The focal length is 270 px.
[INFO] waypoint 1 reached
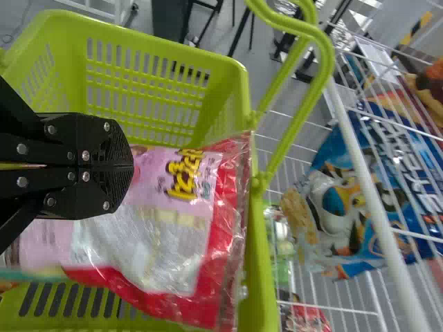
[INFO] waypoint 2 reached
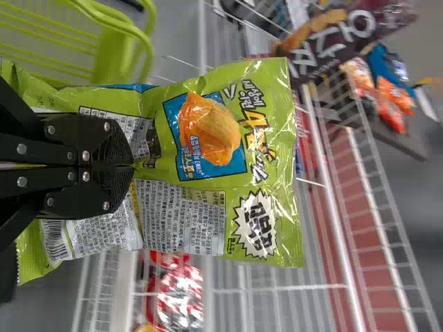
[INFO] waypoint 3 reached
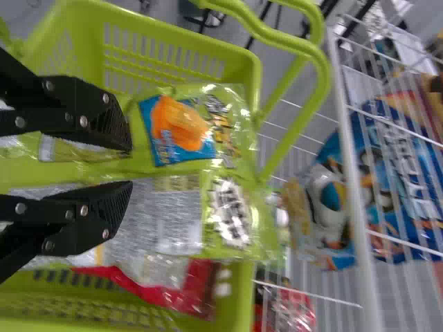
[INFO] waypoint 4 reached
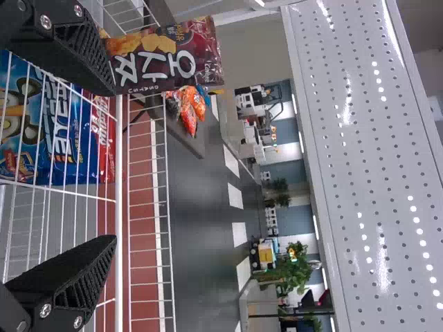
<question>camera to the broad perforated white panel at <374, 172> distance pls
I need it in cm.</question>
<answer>about 41.3 cm</answer>
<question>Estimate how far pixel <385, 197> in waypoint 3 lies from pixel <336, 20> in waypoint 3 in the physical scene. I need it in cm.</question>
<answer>about 27.6 cm</answer>
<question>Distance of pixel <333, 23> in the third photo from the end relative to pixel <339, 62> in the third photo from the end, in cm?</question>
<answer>about 6.4 cm</answer>
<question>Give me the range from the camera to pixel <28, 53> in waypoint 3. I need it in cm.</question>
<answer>about 23.5 cm</answer>
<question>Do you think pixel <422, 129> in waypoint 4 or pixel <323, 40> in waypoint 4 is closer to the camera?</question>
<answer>pixel <422, 129> in waypoint 4</answer>
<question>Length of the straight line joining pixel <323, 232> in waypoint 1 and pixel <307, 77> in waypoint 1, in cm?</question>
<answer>about 218.0 cm</answer>
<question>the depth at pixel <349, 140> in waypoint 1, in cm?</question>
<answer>about 28.6 cm</answer>
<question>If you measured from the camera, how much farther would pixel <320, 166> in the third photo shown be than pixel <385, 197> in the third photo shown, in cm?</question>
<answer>about 11.0 cm</answer>
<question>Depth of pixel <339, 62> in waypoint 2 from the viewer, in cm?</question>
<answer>about 47.7 cm</answer>
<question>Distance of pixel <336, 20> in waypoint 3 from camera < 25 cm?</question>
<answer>no</answer>
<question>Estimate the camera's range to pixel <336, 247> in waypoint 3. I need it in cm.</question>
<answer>about 43.9 cm</answer>
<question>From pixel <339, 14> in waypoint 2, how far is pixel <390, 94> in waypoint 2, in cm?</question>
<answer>about 110.0 cm</answer>
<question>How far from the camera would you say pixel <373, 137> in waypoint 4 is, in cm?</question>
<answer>about 42.5 cm</answer>
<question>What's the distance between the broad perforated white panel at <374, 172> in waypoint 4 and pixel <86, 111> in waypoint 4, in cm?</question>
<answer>about 48.9 cm</answer>
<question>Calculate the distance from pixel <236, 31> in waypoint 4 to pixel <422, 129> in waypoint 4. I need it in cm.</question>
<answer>about 172.6 cm</answer>
